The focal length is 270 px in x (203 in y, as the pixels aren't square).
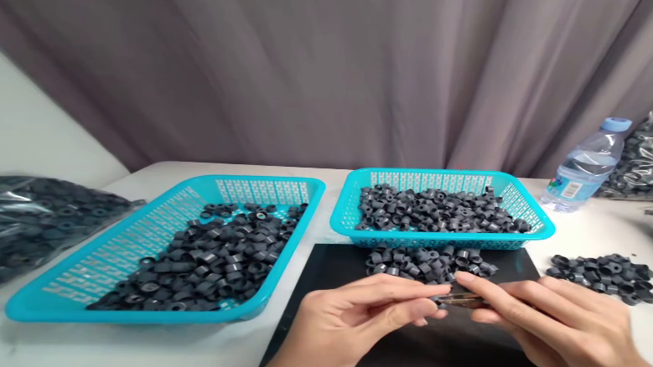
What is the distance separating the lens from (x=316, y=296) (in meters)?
0.18

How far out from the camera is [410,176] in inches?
17.60

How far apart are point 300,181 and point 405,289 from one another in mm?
314

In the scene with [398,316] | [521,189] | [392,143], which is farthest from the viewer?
[392,143]

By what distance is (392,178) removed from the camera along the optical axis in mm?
453

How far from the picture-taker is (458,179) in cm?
42.7

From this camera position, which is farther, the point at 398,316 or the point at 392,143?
the point at 392,143

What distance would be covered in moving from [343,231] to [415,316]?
0.18 meters

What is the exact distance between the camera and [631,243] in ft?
0.90

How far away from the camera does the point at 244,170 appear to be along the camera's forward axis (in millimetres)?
639

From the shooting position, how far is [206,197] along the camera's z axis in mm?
486

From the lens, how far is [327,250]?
360mm

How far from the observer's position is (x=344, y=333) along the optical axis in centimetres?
16.1

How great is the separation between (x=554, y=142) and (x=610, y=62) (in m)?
0.16

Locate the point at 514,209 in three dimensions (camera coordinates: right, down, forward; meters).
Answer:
(0.277, 0.048, 0.341)

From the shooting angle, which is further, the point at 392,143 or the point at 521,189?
the point at 392,143

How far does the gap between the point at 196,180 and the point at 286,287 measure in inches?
10.40

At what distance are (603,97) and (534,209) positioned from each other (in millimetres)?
279

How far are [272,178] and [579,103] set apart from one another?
0.52 metres

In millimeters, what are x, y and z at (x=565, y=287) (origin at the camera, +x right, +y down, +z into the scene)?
(159, 93, 135)

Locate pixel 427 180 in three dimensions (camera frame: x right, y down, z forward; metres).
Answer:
(0.170, -0.009, 0.439)

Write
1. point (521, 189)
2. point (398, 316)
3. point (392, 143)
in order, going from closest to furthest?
point (398, 316), point (521, 189), point (392, 143)
